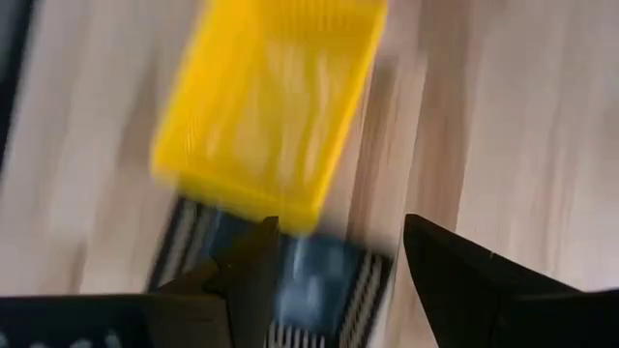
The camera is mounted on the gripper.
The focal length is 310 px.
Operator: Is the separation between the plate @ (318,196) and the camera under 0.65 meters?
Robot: I can't spot any plate.
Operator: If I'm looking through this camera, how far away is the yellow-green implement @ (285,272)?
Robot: I don't see the yellow-green implement anywhere in the frame.
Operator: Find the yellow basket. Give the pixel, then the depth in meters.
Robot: (266,106), 0.267 meters
